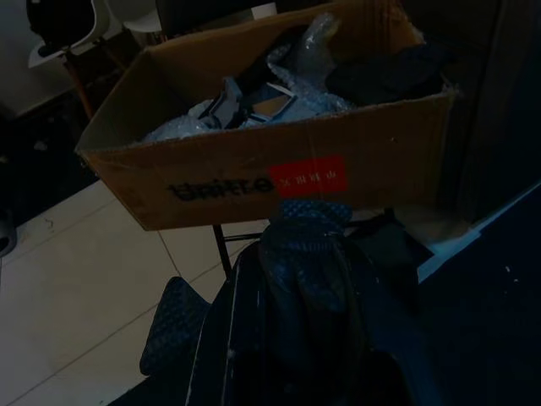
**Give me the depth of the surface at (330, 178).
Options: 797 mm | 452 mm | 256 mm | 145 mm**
452 mm

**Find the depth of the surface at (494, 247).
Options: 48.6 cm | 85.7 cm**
85.7 cm

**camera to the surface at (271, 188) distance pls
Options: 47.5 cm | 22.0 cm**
47.5 cm

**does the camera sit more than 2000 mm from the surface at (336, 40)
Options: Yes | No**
No

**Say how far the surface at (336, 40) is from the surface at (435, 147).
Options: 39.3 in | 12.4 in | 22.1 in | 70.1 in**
12.4 in

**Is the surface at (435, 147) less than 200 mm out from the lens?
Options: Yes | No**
No

